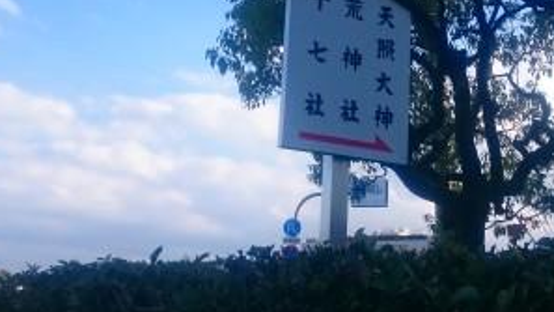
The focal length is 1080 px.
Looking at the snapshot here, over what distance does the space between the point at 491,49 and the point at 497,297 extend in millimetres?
14690

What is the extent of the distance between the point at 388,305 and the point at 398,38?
4.75 metres

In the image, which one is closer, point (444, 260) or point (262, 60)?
point (444, 260)

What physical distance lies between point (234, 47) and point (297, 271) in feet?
42.5

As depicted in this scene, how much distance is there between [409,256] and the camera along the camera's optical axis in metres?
3.73

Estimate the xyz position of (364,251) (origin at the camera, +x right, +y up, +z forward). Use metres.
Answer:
(0.31, -0.33, 3.79)

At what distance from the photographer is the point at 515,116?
19177mm

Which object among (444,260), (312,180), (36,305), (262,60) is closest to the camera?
(444,260)

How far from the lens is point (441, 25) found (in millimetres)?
16628

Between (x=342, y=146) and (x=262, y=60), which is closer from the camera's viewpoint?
(x=342, y=146)

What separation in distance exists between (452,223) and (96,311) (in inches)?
501

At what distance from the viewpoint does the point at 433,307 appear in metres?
3.21

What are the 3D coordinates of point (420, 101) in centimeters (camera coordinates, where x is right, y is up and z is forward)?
(241, 90, 1806)

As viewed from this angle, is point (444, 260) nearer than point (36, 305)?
Yes

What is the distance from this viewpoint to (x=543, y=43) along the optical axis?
1821cm

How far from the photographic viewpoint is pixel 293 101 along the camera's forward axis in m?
7.23

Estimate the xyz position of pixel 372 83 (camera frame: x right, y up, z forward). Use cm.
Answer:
(67, 51, 763)

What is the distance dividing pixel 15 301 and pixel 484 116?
12.9m

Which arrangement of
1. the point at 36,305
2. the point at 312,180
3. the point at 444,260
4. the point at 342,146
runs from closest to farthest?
the point at 444,260 → the point at 36,305 → the point at 342,146 → the point at 312,180

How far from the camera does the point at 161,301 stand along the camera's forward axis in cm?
440

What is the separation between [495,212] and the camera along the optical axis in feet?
58.5

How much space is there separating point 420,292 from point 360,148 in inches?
165

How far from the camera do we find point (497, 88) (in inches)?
751
